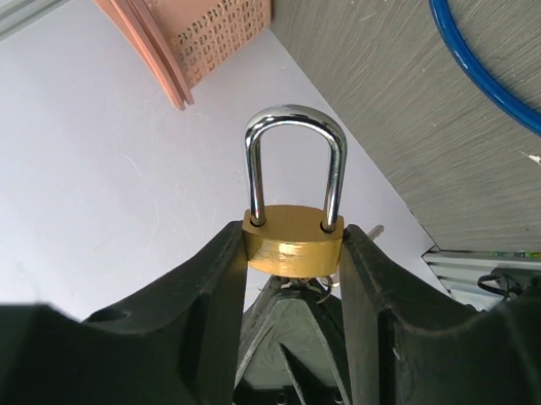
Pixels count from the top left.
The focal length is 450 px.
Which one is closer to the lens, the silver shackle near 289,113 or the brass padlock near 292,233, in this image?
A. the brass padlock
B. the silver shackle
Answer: B
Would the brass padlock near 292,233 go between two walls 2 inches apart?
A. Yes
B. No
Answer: A
